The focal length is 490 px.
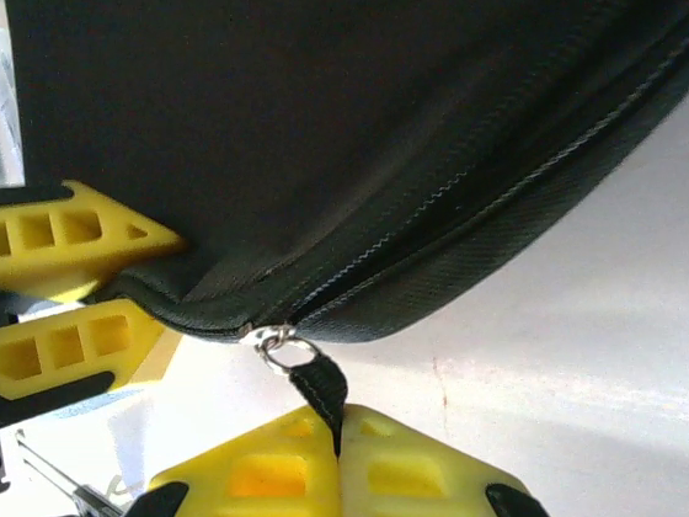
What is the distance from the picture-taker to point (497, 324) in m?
0.163

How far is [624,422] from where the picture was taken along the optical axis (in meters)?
0.145

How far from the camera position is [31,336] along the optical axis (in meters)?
0.130

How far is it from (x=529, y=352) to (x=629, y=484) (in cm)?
4.8

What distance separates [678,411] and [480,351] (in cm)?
5.8

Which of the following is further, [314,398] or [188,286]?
[188,286]

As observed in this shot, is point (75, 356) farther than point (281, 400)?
No

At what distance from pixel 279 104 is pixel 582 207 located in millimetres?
102

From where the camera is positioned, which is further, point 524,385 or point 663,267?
point 524,385

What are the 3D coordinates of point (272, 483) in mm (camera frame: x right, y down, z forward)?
(-11, 34, 73)

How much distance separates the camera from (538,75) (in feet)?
0.286

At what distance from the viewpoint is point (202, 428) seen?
12.28 inches

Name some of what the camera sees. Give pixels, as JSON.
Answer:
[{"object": "metal ring", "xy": [284, 352]}]

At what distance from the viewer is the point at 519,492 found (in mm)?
63

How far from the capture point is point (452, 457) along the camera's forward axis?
72 millimetres

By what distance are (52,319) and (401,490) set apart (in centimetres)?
11.1

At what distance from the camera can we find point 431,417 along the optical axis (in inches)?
7.50

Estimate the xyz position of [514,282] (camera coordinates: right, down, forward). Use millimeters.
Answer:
(54, 8, 155)
